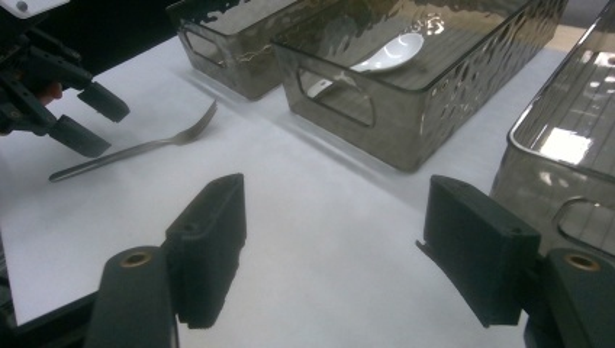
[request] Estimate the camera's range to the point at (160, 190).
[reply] In this image, the depth of the point at (160, 190) is roughly 11.1 in.
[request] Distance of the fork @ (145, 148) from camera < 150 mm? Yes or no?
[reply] No
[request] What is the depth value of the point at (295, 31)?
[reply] The point at (295, 31) lies at roughly 11.4 in from the camera.
